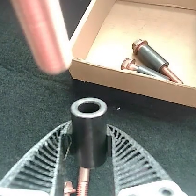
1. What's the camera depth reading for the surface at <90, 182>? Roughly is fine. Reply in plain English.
Roughly 21cm from the viewpoint.
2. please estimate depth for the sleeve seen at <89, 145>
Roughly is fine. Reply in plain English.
Depth: 12cm.
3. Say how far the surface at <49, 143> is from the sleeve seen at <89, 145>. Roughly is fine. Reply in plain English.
About 2cm.
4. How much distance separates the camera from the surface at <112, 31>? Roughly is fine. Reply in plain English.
Around 28cm.
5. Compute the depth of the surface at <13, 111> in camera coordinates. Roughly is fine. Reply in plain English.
27cm, roughly.
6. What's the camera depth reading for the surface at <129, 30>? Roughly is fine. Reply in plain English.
I'd estimate 28cm.
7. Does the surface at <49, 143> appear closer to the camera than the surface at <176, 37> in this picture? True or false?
true
